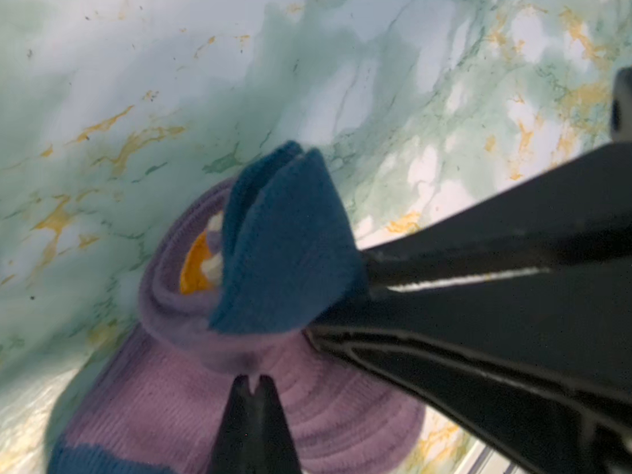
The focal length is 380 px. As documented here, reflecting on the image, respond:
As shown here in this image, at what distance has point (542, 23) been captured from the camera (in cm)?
22.9

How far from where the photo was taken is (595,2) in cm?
26.0

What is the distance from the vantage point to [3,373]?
0.337ft

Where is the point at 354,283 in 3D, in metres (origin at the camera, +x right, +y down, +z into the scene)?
(0.009, 0.010, 0.099)

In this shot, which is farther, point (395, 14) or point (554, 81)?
point (554, 81)

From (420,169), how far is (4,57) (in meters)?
0.168

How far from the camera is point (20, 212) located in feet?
0.316

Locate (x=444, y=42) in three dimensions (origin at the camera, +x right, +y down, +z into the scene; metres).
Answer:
(0.060, -0.087, 0.185)

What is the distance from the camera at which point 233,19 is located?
12.2 centimetres

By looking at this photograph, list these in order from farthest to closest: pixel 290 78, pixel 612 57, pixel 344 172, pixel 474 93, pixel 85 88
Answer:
pixel 612 57
pixel 474 93
pixel 344 172
pixel 290 78
pixel 85 88

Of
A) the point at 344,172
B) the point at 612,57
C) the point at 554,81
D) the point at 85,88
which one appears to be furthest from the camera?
the point at 612,57

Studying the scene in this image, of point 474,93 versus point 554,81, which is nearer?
point 474,93

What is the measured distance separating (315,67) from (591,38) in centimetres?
21.6

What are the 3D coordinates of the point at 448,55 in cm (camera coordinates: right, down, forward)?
(6.3, -8.2, 18.8)

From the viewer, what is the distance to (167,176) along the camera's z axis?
0.391 feet

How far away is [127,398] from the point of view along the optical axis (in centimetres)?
11.6

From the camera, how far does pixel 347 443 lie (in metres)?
0.121

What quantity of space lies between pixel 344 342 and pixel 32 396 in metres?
0.092

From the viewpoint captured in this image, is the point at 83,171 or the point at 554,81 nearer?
the point at 83,171

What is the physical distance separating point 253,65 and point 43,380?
116mm

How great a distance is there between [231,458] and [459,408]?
55 millimetres

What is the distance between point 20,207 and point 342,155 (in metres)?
0.116

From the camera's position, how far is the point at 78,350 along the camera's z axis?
0.114m
